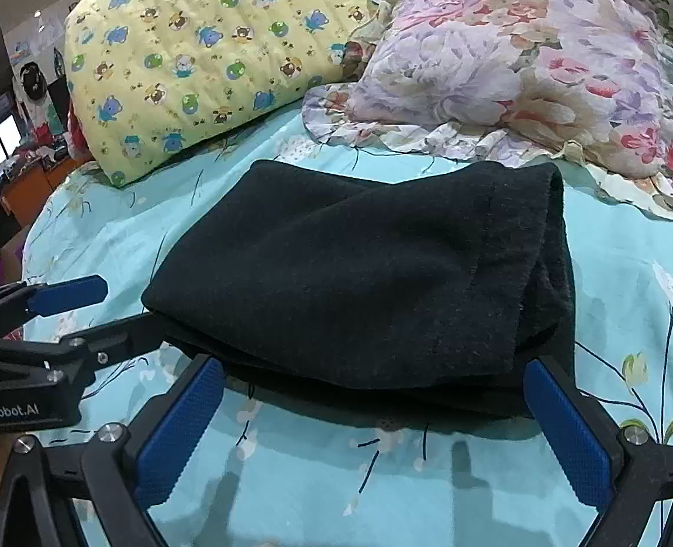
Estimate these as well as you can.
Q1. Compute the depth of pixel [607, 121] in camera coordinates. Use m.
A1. The distance between the camera and pixel [607, 121] comes out to 0.224 meters.

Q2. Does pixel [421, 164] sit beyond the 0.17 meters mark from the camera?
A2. Yes

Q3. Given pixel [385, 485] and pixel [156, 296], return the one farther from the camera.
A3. Of pixel [385, 485] and pixel [156, 296], the more distant from the viewpoint is pixel [156, 296].

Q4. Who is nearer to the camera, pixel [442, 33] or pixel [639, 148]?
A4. Looking at pixel [442, 33] and pixel [639, 148], the camera sits closer to pixel [639, 148].

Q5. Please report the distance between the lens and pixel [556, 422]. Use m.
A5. Looking through the camera, pixel [556, 422] is about 0.083 meters away.

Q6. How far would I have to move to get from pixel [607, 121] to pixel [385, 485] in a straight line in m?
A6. The distance from pixel [607, 121] to pixel [385, 485] is 0.319 meters.

